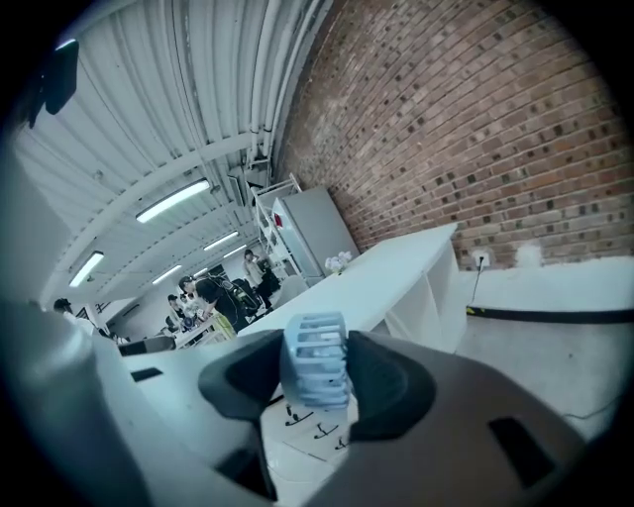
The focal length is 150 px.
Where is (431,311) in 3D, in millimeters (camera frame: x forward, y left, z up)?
(572, -528, -263)

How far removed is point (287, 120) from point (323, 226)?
150.5 centimetres

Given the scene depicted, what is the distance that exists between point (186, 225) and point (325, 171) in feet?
11.671

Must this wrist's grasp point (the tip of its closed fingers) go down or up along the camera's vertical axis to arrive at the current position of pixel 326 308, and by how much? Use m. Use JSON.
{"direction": "down", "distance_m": 0.172}

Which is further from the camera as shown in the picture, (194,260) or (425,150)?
(194,260)

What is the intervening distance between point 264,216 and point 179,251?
11.198 feet

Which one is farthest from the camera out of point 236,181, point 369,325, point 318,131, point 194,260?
point 194,260

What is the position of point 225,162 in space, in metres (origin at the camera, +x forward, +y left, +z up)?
(2.096, 1.582, 1.580)

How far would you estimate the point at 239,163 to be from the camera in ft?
7.641

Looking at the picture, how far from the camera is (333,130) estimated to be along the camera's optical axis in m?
1.125

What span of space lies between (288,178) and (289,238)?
1.297 metres

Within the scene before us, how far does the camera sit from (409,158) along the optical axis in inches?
30.80

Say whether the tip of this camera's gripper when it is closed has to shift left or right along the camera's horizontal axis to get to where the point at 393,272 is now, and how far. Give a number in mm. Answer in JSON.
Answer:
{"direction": "right", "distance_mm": 334}

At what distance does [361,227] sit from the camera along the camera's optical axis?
1511 mm

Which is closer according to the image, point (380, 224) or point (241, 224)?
point (380, 224)

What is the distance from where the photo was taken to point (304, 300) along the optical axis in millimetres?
802

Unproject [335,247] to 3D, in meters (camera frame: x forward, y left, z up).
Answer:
(1.518, -0.182, 0.078)

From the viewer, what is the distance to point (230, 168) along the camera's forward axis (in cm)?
231.1

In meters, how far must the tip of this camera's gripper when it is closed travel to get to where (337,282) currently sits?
0.733

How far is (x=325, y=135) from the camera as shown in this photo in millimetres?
1229

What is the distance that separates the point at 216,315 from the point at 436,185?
2.691 metres

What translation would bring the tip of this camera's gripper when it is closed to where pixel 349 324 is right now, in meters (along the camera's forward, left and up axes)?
(0.332, -0.106, -0.165)

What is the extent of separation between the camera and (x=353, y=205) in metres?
1.449

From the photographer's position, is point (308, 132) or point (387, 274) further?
point (308, 132)

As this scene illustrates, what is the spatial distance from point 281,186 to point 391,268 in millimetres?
1911

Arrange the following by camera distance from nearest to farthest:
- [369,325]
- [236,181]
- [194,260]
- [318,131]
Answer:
[369,325]
[318,131]
[236,181]
[194,260]

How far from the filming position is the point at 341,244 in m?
1.548
